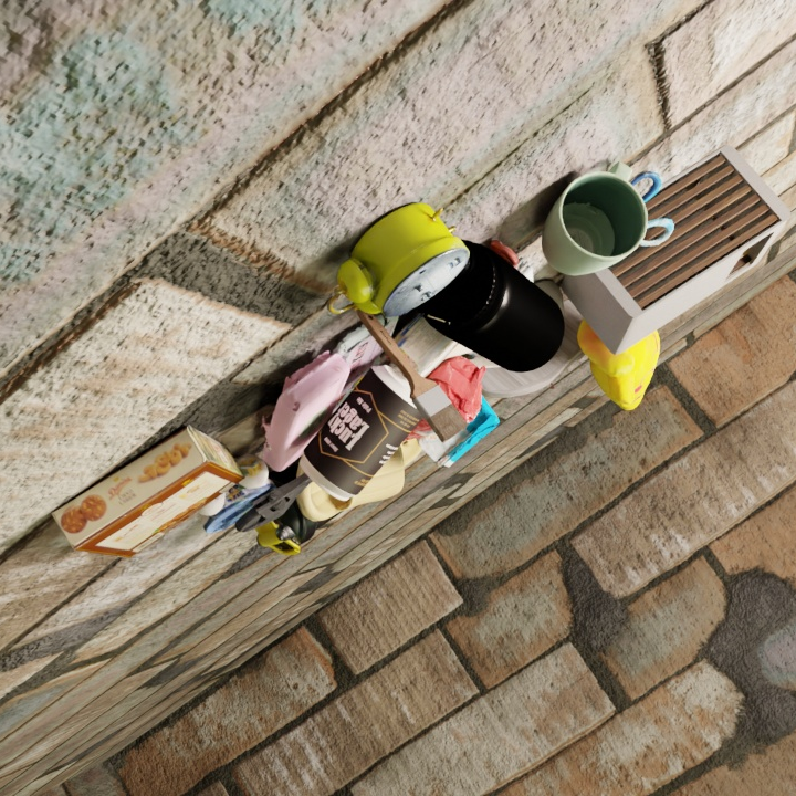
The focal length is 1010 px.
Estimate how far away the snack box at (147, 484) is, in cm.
95.0
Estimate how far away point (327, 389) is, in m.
0.99
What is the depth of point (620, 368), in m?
1.28
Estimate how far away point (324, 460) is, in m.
1.07
